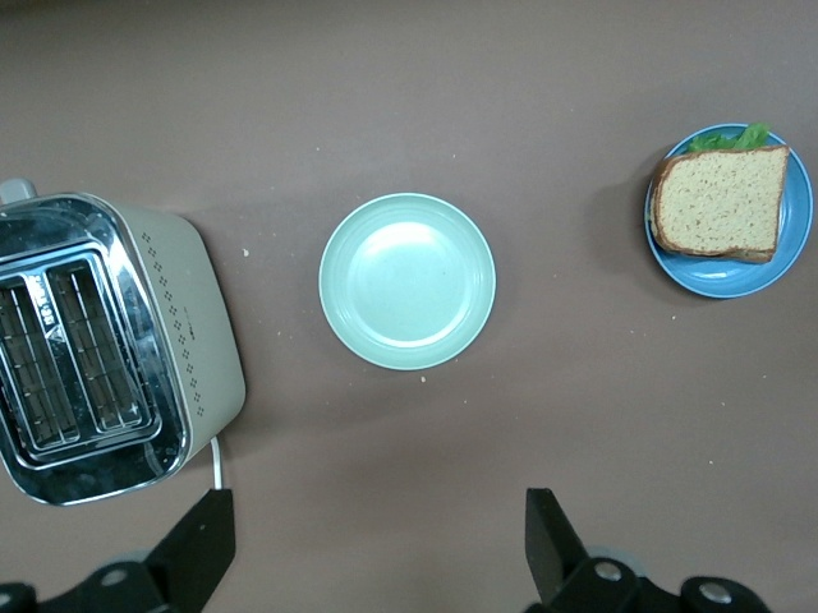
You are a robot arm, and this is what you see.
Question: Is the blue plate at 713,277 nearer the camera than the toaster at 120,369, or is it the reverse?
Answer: the toaster

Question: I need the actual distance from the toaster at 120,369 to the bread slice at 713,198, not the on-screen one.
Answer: 0.599 meters

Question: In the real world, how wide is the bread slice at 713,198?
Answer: 0.142 meters

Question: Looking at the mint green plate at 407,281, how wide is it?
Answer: 0.197 meters

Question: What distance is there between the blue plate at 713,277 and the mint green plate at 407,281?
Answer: 0.364 meters

